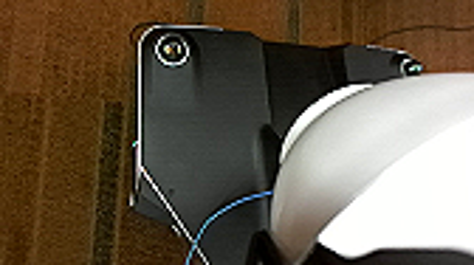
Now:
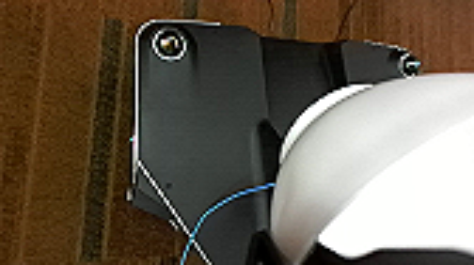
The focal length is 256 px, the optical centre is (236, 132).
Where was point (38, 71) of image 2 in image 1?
[38, 166]
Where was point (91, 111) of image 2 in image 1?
[93, 201]
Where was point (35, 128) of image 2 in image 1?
[36, 225]
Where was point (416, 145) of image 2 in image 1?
on the gripper
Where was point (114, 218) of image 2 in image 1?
out of view
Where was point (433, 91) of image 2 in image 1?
on the gripper
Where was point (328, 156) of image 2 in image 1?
on the gripper
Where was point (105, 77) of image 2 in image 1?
[107, 165]
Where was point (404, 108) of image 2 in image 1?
on the gripper
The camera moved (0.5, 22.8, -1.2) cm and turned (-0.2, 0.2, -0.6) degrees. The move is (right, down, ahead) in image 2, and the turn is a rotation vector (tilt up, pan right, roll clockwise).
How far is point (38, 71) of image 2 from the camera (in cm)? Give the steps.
Same point in image 1: (38, 166)
Lens distortion: small
Corrected for the turn = (38, 166) rotated by (0.2, -0.2, 0.6) degrees = (36, 163)
Shift in y = 163 - 71 = 92 px
Pixels from centre = 163 - 132 = 31 px
Depth = (focal length * move down - pixels from centre * move ahead) / shift = (256 * 22.8 - 31 * (-1.2)) / 92 = (5836.8 - (-37.2)) / 92 = 5874 / 92 = 63.8 cm
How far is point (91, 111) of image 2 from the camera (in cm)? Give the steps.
Same point in image 1: (93, 201)
Lens distortion: small
Corrected for the turn = (93, 201) rotated by (0.2, -0.2, 0.6) degrees = (91, 199)
Shift in y = 199 - 111 = 88 px
Pixels from centre = 199 - 132 = 67 px
Depth = (focal length * move down - pixels from centre * move ahead) / shift = (256 * 22.8 - 67 * (-1.2)) / 88 = (5836.8 - (-80.4)) / 88 = 5917.2 / 88 = 67.2 cm
